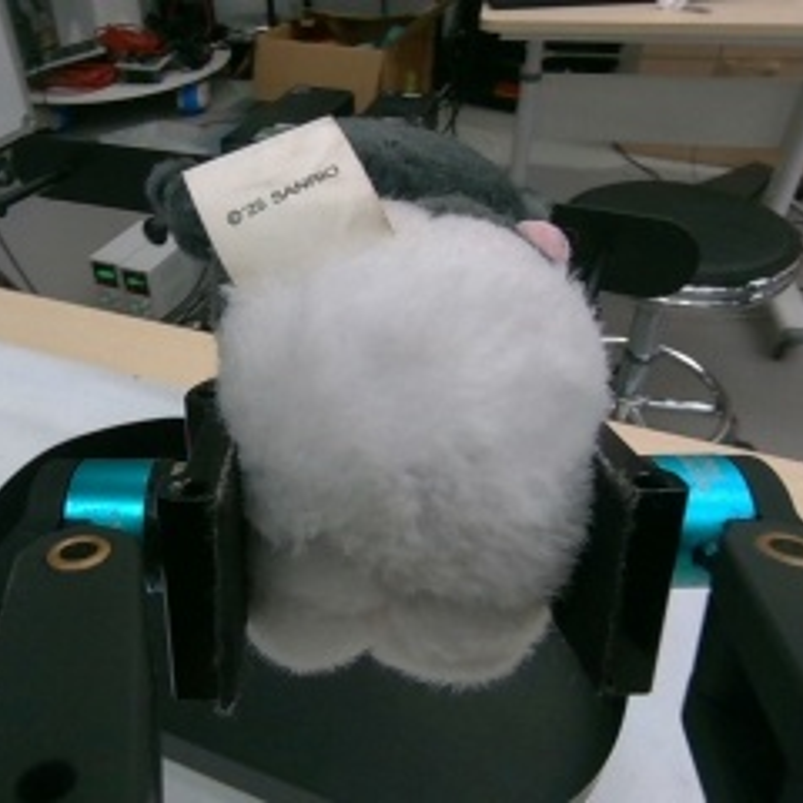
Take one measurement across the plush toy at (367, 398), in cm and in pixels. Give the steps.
Real span ≈ 4.3 cm
Endpoints: (220, 384), (599, 422)
Apparent span = sqrt((599 - 220)^2 + (422 - 384)^2) = 381 px
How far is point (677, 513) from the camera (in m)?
0.075
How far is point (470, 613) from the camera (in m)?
0.082
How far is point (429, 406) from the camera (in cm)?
7.3
